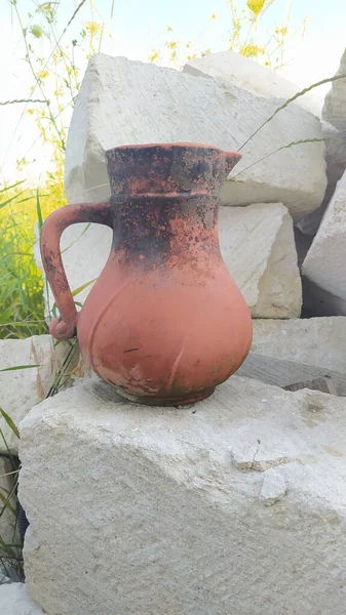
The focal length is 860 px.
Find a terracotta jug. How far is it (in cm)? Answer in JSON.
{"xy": [156, 277], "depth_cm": 78.5}
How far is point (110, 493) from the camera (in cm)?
77.1
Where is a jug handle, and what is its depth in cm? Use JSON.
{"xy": [56, 262], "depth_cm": 83.2}
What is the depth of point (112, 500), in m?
0.77
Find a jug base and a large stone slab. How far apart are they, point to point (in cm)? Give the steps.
Jug base: at (167, 399), depth ~ 80.8 cm
Large stone slab: at (240, 252), depth ~ 102.3 cm
Offset across the image ~ 17.4 cm
Depth offset = 102.3 - 80.8 = 21.5 cm
Straight-line distance = sqrt(offset across the image**2 + depth offset**2) = sqrt(17.4**2 + 21.5**2) = 27.7 cm
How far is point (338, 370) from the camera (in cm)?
97.9
